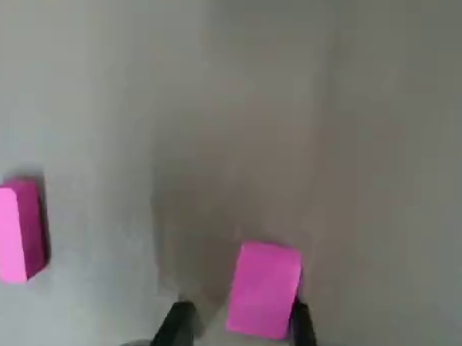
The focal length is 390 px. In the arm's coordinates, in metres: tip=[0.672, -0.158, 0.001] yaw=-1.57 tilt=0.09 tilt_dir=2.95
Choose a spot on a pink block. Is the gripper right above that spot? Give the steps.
Pink block: pixel (263, 290)
Going straight down, the gripper lands at: (241, 322)
Gap right in the image ≈ 0.009 m
Gap up in the image ≈ 0.019 m
Image right, in the arm's axes = (cos(yaw), sin(yaw)) = (cos(-1.57), sin(-1.57)) = (0.001, -1.000)
Image up, in the arm's axes = (-sin(yaw), cos(yaw)) = (1.000, 0.001)
Move = gap right · image right + gap up · image up = 0.009 · (0.001, -1.000) + 0.019 · (1.000, 0.001) = (0.019, -0.009) m
New position = tip + move = (0.672, -0.158) + (0.019, -0.009) = (0.691, -0.167) m
Distance to move = √(0.019² + (-0.009)²) = 0.021 m
Lined up (within 0.02 m)? 0.021 ≥ 0.02, so no
